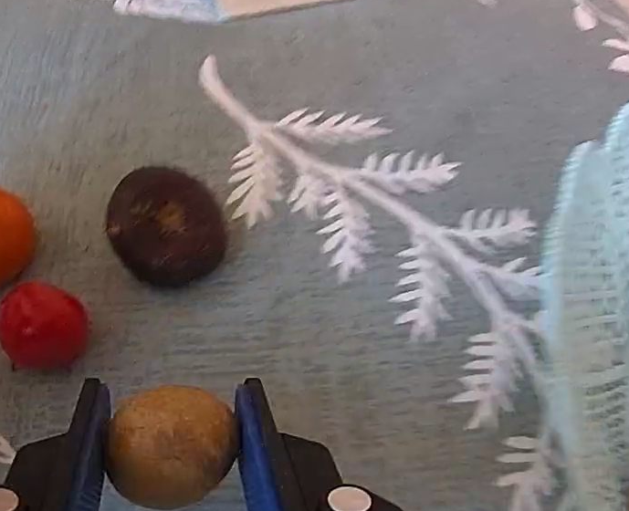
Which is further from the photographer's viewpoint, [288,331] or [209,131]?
[209,131]

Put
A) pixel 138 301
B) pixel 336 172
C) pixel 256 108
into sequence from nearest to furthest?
1. pixel 138 301
2. pixel 336 172
3. pixel 256 108

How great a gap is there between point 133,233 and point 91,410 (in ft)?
0.27

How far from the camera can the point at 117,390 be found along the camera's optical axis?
6.27 inches

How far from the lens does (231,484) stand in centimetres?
14.6

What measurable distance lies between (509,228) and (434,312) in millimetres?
55

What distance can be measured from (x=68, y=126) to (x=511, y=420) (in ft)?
0.71

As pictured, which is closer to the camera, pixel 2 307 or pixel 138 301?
pixel 2 307

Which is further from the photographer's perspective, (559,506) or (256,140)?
(256,140)

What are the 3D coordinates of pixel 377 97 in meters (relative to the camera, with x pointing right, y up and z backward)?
(0.032, 0.073, -0.256)

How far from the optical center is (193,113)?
239 millimetres

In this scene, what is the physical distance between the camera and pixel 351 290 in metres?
0.19

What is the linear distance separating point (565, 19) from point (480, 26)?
0.08 metres

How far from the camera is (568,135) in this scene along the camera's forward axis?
0.25 metres

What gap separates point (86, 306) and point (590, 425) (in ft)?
0.55

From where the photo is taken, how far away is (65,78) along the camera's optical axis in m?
0.25

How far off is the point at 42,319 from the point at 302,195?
0.11 meters

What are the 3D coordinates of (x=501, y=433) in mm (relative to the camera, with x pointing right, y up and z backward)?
(61, -54, -163)

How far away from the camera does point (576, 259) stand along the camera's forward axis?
0.15 metres

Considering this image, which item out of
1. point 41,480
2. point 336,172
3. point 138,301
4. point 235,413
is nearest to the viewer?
point 41,480

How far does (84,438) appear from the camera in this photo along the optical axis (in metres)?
0.09

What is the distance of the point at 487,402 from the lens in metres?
0.17

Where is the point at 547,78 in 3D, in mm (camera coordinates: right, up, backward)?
(133, 94, -281)
